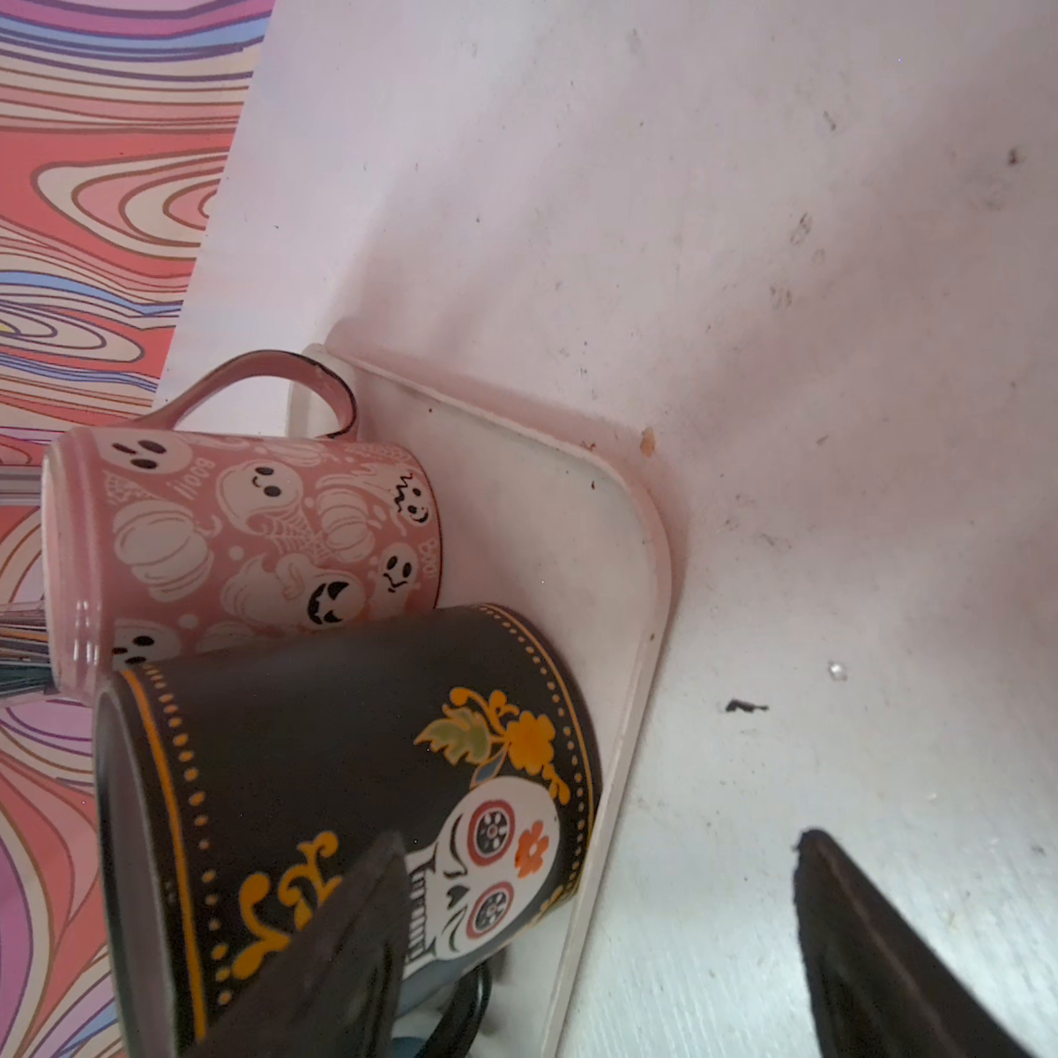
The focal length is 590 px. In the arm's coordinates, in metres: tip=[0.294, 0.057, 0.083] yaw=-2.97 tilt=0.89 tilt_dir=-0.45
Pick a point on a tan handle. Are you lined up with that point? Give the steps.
Tan handle: at (269, 361)
Where the gripper would land if lowered straight down: (789, 747)
Gap right in the image: about -0.216 m
Gap up in the image: about 0.120 m
Image right, in the arm's axes = (cos(yaw), sin(yaw)) = (cos(-2.97), sin(-2.97)) = (-0.985, -0.171)
Image up, in the arm's axes = (-sin(yaw), cos(yaw)) = (0.171, -0.985)
Move = gap right * image right + gap up * image up = -0.216 * (-0.985, -0.171) + 0.120 * (0.171, -0.985) = (0.233, -0.081) m
New position = tip + move = (0.294, 0.057) + (0.233, -0.081) = (0.527, -0.024) m
Length of the move = sqrt(0.233^2 + (-0.081)^2) = 0.247 m
Lined up (within 0.02 m)? 0.247 >= 0.02, so no
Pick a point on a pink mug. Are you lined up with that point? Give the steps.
Pink mug: at (216, 541)
Where the gripper would land if lowered straight down: (789, 747)
Gap right in the image: about -0.147 m
Gap up in the image: about 0.047 m
Image right, in the arm's axes = (cos(yaw), sin(yaw)) = (cos(-2.97), sin(-2.97)) = (-0.985, -0.171)
Image up, in the arm's axes = (-sin(yaw), cos(yaw)) = (0.171, -0.985)
Move = gap right * image right + gap up * image up = -0.147 * (-0.985, -0.171) + 0.047 * (0.171, -0.985) = (0.153, -0.021) m
New position = tip + move = (0.294, 0.057) + (0.153, -0.021) = (0.447, 0.036) m
Length of the move = sqrt(0.153^2 + (-0.021)^2) = 0.154 m
Lined up (within 0.02 m)? 0.154 >= 0.02, so no
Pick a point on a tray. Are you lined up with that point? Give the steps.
Tray: at (551, 523)
Where the gripper would land if lowered straight down: (789, 747)
Gap right in the image: about -0.082 m
Gap up in the image: about 0.053 m
Image right, in the arm's axes = (cos(yaw), sin(yaw)) = (cos(-2.97), sin(-2.97)) = (-0.985, -0.171)
Image up, in the arm's axes = (-sin(yaw), cos(yaw)) = (0.171, -0.985)
Move = gap right * image right + gap up * image up = -0.082 * (-0.985, -0.171) + 0.053 * (0.171, -0.985) = (0.090, -0.038) m
New position = tip + move = (0.294, 0.057) + (0.090, -0.038) = (0.384, 0.019) m
Length of the move = sqrt(0.090^2 + (-0.038)^2) = 0.098 m
Lined up (within 0.02 m)? 0.098 >= 0.02, so no
